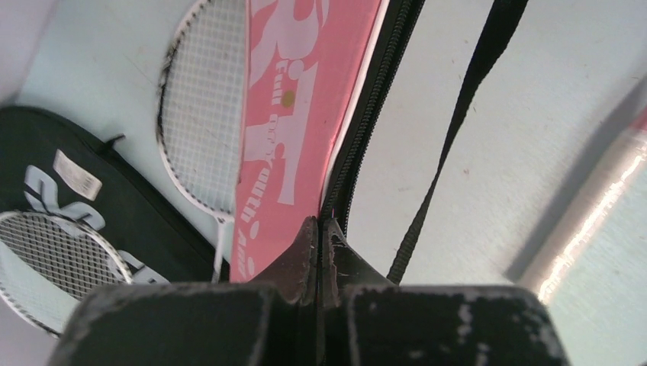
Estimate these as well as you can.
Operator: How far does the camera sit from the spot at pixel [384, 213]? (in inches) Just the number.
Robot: 13.1
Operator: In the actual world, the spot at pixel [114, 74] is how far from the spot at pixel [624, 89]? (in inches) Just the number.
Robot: 19.4
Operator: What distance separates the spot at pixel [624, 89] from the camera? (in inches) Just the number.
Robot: 10.4
